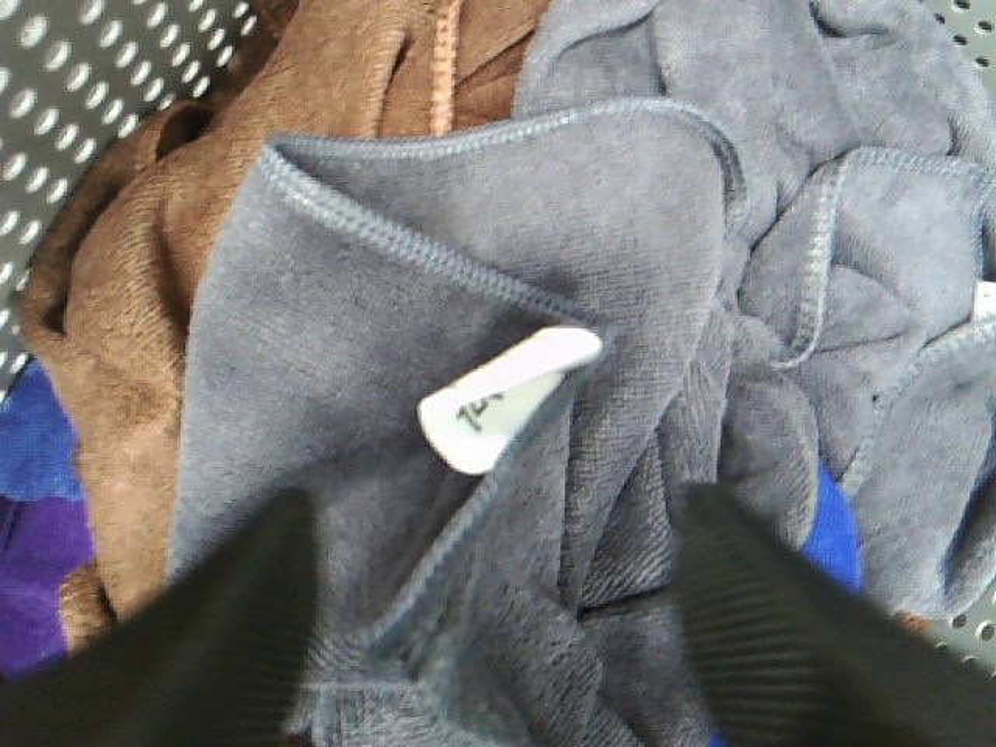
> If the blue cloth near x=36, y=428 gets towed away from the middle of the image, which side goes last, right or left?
Right
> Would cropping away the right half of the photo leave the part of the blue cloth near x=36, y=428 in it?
Yes
